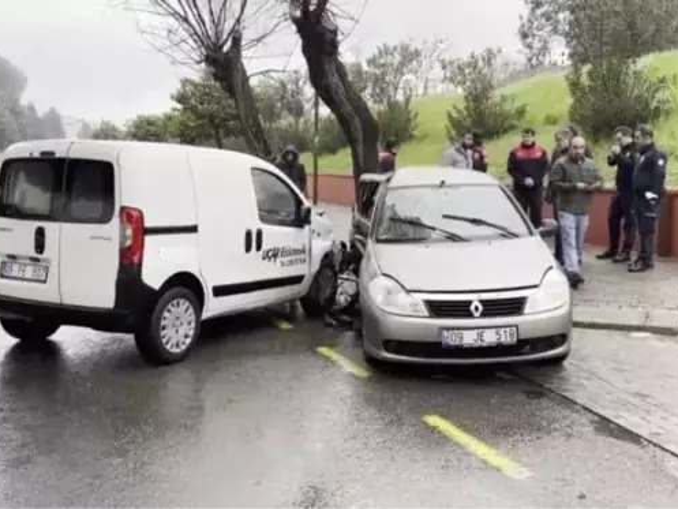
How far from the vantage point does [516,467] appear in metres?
4.88

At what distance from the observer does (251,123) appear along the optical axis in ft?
63.0

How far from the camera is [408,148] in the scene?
30.5 meters

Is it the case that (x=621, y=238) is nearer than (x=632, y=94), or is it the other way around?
(x=621, y=238)

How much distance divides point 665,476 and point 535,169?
768 cm

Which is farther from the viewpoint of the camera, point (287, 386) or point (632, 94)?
point (632, 94)

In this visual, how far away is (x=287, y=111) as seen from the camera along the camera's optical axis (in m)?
37.7

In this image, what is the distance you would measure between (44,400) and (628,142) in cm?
866

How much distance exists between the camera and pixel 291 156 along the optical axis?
1556cm

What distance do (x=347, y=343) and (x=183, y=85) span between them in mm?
27079

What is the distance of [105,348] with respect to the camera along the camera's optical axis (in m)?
7.66

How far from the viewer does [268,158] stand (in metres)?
18.6

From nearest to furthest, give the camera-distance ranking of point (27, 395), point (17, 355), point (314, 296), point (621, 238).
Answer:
point (27, 395) < point (17, 355) < point (314, 296) < point (621, 238)

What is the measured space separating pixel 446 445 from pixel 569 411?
1.16 meters

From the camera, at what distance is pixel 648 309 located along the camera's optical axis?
29.2 ft

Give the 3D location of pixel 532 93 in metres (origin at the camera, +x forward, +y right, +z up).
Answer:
(29.91, 6.59, 5.47)

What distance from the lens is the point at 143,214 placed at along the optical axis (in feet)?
21.9

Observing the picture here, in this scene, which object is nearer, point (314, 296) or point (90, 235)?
point (90, 235)

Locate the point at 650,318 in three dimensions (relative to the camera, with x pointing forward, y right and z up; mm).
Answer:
(8549, 3022, -623)

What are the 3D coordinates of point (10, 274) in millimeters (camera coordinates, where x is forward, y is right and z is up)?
(7131, -2666, -166)

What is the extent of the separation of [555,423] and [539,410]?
11.4 inches

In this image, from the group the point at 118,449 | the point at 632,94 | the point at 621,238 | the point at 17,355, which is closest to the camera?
the point at 118,449

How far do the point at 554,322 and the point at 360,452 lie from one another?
2.15 meters
